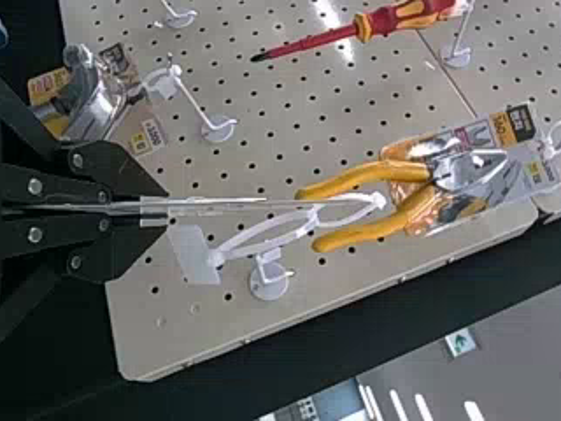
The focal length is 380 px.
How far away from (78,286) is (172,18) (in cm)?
32.4

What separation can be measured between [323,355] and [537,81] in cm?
37.6

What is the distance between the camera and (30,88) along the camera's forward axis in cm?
35.1

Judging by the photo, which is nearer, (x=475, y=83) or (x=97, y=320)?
(x=97, y=320)

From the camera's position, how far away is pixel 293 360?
13.00 inches

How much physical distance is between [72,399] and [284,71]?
1.207 feet

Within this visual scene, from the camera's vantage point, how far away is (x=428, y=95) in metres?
0.402

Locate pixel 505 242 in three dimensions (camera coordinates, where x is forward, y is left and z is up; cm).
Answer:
(35.1, -22.1, -3.2)

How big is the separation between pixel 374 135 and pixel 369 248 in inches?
4.81

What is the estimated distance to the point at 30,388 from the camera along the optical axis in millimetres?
324

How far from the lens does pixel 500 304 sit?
12.95 inches

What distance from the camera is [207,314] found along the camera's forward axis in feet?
1.084

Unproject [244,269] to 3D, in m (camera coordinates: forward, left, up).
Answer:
(0.343, 0.031, -0.052)

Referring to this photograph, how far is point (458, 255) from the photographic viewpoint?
33.4cm

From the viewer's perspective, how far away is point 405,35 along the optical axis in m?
0.439

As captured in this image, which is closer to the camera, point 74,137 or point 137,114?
point 74,137

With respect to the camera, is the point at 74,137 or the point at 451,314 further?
the point at 451,314
